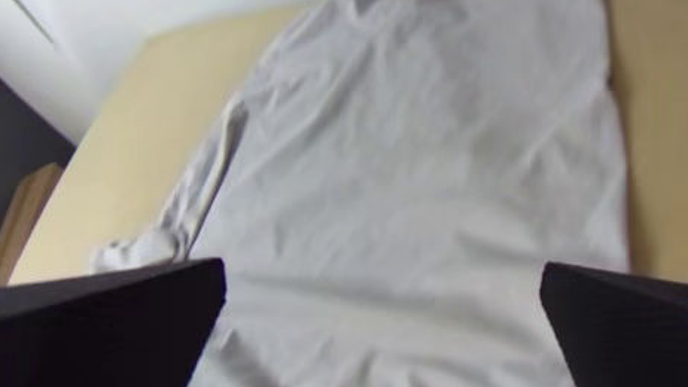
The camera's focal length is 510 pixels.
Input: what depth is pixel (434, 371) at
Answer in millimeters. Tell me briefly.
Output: The camera sees pixel (434, 371) at a depth of 359 millimeters.
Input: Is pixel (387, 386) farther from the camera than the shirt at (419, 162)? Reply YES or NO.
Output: NO.
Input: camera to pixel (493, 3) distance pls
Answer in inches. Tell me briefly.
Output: Pixel (493, 3) is at a depth of 20.7 inches.
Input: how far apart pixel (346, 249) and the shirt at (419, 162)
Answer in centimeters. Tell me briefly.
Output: Going straight from pixel (346, 249) to the shirt at (419, 162) covers 10.3 centimeters.
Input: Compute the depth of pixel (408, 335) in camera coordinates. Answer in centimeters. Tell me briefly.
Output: Looking through the camera, pixel (408, 335) is about 38.3 centimeters away.
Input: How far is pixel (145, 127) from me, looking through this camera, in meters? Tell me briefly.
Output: In this image, the depth of pixel (145, 127) is roughly 0.735 meters.
